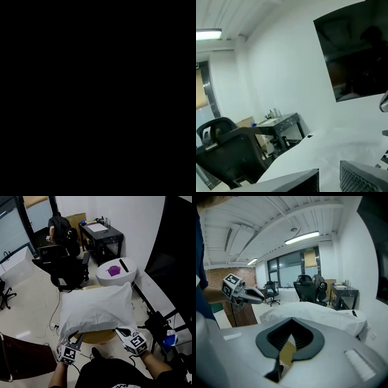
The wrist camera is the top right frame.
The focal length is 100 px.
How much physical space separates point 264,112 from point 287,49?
1450mm

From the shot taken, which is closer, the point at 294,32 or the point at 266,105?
the point at 294,32

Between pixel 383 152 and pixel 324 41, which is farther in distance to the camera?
pixel 324 41

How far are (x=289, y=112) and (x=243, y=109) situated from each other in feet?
3.974

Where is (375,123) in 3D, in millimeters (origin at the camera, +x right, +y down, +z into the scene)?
(966, 302, 839)

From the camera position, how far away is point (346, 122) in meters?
1.107

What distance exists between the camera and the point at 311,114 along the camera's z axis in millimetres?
1479

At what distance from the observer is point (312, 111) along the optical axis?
4.785ft

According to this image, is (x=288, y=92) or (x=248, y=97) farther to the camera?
(x=248, y=97)

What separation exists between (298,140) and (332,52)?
4.968 feet

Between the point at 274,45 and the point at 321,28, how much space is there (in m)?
1.234

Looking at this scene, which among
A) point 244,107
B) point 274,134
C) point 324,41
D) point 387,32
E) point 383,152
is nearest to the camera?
point 383,152

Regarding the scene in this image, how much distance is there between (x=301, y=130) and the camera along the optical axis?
5.527 feet

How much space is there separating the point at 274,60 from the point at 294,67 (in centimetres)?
48.8

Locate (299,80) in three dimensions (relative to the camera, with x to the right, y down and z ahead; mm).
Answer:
(115, -238, 1503)

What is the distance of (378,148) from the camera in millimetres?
248

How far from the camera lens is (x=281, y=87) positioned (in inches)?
71.17

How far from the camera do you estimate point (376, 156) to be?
0.227 m

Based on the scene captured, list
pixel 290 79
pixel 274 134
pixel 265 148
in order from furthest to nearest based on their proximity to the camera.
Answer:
pixel 265 148, pixel 290 79, pixel 274 134

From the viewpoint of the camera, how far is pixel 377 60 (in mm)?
477

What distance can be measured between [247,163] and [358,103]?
125.7 centimetres

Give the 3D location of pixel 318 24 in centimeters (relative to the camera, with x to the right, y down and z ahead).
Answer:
(16.5, -58.1, 71.8)

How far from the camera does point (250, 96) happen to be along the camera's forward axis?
238.3 centimetres
